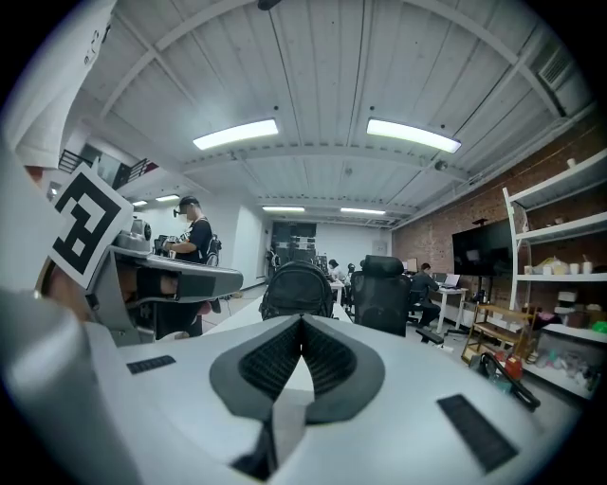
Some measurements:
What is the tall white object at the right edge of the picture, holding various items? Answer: A shelving unit
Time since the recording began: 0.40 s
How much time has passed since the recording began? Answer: 0.40 s have passed since the recording began.
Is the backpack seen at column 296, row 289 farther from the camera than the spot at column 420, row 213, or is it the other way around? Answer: the spot at column 420, row 213
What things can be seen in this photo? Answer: The photo shows gripper fingers, a black backpack, an office chair, people, desks, white shelves, a TV, ceiling lights and a black-and-white square marker.
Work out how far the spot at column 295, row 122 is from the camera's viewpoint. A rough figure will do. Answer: around 1.6 metres
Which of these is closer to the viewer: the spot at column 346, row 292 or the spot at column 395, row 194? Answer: the spot at column 346, row 292
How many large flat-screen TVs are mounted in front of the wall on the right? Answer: One
